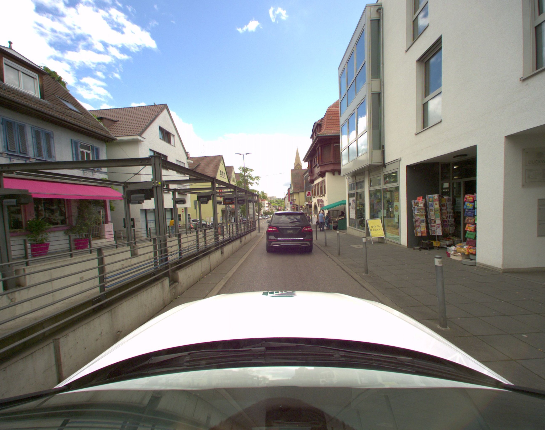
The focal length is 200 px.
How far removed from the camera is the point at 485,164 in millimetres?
4742

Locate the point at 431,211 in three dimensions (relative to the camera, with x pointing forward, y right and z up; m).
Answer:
(7.28, 5.54, 0.07)

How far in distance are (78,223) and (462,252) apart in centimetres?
1750

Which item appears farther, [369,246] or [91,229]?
[91,229]

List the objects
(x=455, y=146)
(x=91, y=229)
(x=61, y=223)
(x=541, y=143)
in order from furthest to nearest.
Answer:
(x=91, y=229) → (x=61, y=223) → (x=455, y=146) → (x=541, y=143)

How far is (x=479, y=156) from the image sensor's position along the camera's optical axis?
487cm

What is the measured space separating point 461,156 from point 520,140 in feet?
6.83

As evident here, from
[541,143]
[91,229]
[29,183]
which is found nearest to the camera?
[541,143]

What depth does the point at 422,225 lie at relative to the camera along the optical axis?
7171 mm

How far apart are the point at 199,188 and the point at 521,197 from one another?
10.4 meters

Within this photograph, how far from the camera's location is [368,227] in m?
9.63

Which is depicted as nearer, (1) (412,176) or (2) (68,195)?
(1) (412,176)

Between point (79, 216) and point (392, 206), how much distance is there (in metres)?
16.7

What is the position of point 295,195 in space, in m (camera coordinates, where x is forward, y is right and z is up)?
(56.10, 5.16, 5.02)

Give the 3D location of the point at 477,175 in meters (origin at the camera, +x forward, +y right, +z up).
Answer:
(4.93, 4.86, 0.91)

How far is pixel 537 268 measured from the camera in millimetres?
4499

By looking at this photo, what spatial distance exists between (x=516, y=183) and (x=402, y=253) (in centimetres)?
331

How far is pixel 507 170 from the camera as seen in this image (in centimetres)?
442

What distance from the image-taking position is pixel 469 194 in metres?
5.34

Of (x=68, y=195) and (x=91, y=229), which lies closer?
(x=68, y=195)

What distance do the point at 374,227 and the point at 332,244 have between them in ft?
6.93

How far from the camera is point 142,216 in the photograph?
17.7 meters

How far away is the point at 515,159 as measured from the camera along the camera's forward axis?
440 centimetres
